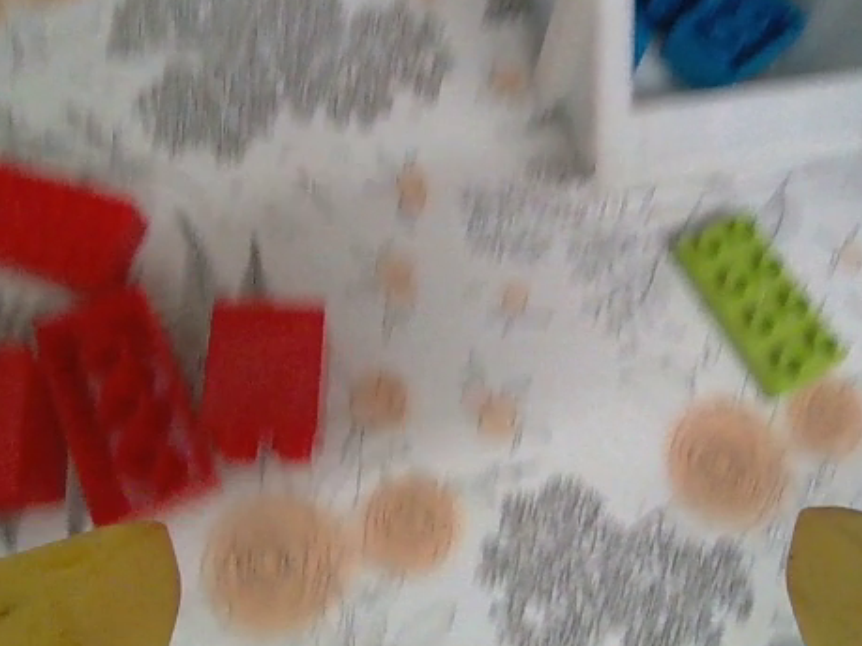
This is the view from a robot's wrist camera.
The lateral shift required before the jaws line up with the red bricks seen at <106, 397> is 10.4 centimeters left.
Only counting the approach direction, the red bricks seen at <106, 397> is forward of the fingertip plane by 10.0 centimeters.
